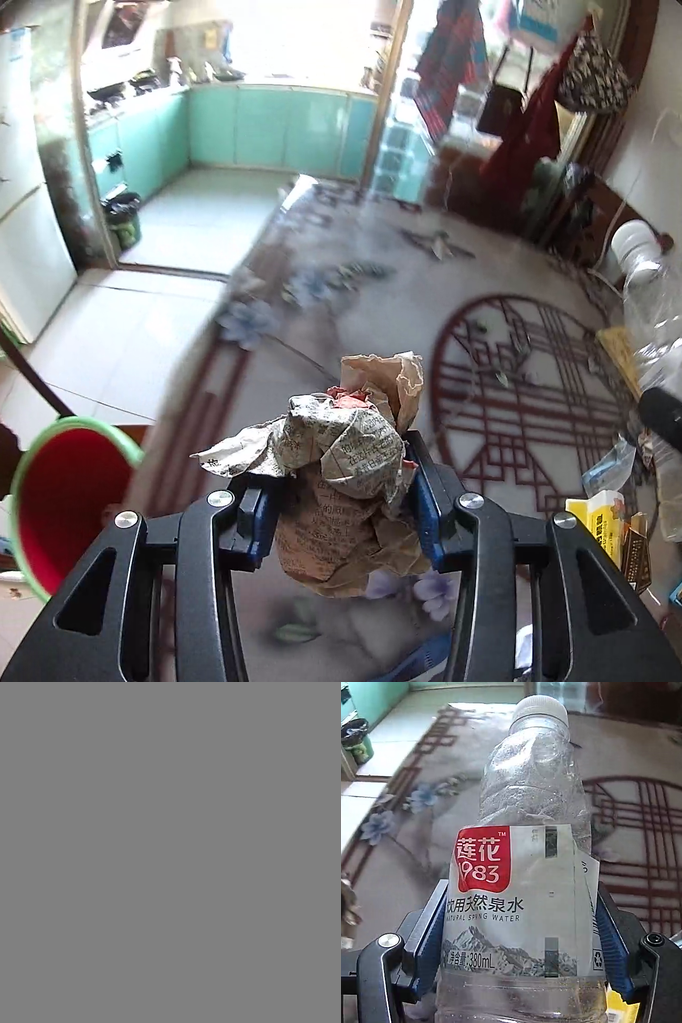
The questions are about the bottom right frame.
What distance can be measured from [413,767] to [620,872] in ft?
1.29

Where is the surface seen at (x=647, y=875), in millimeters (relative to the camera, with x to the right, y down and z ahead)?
(172, 34, 328)

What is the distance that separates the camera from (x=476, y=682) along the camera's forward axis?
231.0 centimetres

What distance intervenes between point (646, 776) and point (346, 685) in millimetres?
2183

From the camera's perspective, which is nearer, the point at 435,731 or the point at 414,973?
the point at 414,973

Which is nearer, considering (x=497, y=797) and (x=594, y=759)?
(x=497, y=797)

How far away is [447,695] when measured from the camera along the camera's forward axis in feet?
7.55

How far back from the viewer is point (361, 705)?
182.3cm

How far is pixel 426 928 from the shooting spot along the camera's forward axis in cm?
9.0

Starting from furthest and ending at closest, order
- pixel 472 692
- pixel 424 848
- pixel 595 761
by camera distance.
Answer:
pixel 472 692, pixel 595 761, pixel 424 848

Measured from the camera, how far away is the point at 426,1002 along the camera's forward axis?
26.3 centimetres

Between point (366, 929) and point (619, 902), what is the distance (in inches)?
12.22

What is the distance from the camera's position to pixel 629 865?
0.34 meters

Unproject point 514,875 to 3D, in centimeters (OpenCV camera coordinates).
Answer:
(0.1, 0.8, 9.6)

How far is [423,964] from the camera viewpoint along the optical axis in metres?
0.08

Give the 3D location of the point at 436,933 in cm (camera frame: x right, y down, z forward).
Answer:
(-2.7, 2.9, 9.5)

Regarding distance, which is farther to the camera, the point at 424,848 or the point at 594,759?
the point at 594,759

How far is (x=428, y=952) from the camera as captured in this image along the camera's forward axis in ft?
0.28

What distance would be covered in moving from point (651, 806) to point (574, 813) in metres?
0.34

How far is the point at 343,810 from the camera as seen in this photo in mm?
1511

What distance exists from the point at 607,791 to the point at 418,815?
0.30 meters

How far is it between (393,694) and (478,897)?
9.233 feet

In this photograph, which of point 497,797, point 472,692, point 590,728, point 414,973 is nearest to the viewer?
point 414,973
